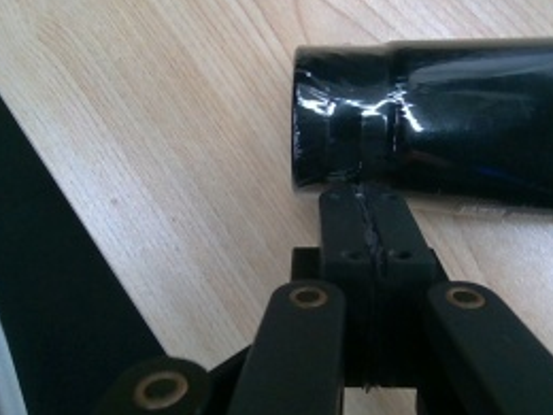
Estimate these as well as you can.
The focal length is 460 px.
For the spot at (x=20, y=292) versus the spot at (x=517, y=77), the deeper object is the spot at (x=20, y=292).
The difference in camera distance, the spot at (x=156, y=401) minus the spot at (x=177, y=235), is -0.09 m.
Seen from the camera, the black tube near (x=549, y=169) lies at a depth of 0.10 m.
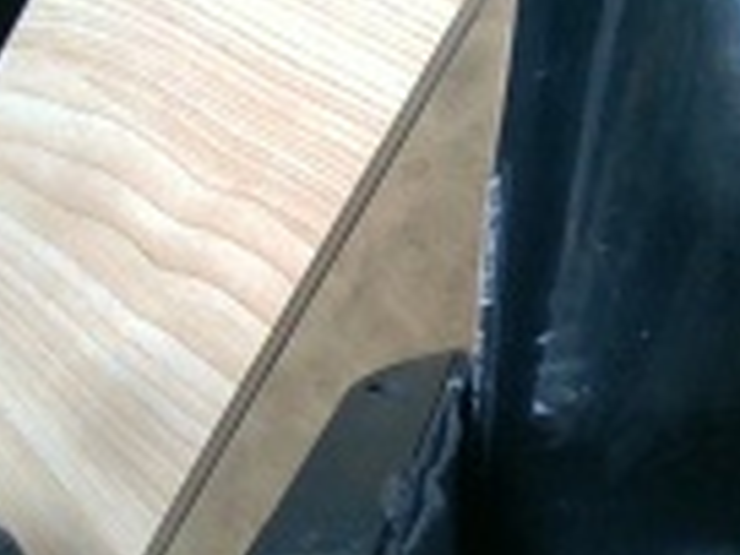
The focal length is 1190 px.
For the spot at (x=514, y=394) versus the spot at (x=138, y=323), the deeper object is the spot at (x=138, y=323).
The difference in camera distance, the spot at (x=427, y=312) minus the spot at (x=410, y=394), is 0.14 m.
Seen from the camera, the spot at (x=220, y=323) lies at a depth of 0.34 m.
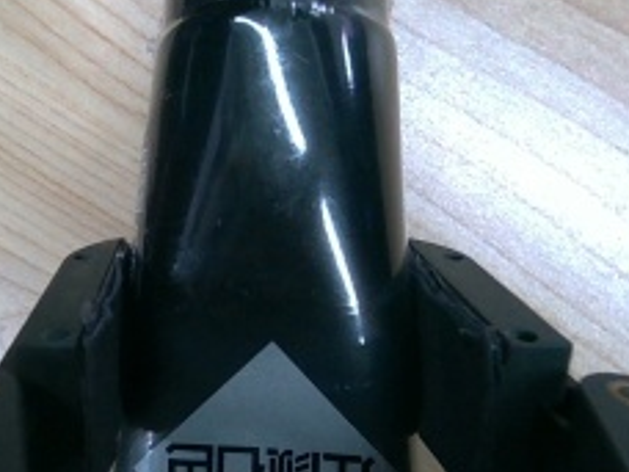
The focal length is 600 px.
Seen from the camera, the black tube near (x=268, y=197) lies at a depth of 0.08 m.
